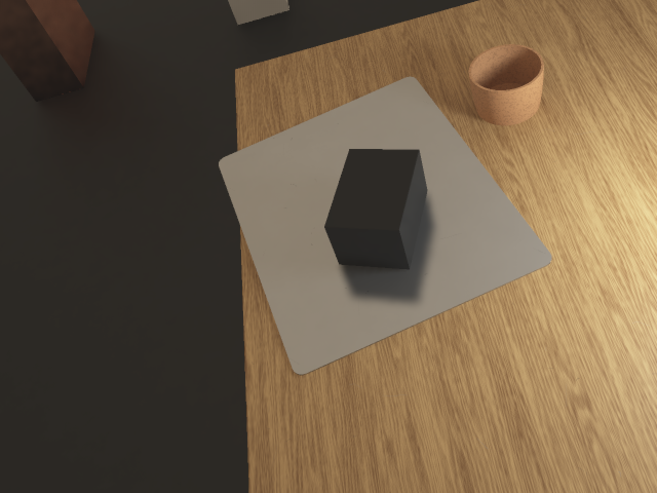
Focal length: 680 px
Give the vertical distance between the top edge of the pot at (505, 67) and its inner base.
Roughly 7.3 cm
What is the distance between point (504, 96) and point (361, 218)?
Roughly 32.2 cm
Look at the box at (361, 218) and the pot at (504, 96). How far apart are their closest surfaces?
Roughly 16.6 cm
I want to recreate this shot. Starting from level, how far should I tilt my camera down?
Roughly 50°
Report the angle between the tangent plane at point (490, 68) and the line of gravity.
Roughly 4°
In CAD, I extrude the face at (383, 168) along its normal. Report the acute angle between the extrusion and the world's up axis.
Roughly 0°
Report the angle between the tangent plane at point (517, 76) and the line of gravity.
Roughly 7°
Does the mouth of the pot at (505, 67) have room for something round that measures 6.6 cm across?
Yes
